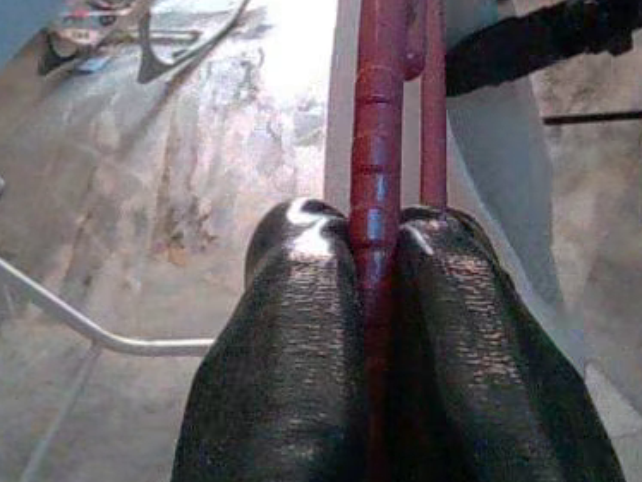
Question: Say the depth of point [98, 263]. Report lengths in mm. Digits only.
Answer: 1282

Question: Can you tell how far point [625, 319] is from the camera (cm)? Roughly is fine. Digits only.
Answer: 98

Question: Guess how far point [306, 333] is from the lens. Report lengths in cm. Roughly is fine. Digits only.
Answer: 7

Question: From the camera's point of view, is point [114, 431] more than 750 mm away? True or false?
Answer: true

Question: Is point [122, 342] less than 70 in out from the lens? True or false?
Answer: true

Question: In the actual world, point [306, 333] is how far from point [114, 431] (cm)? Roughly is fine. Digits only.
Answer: 106

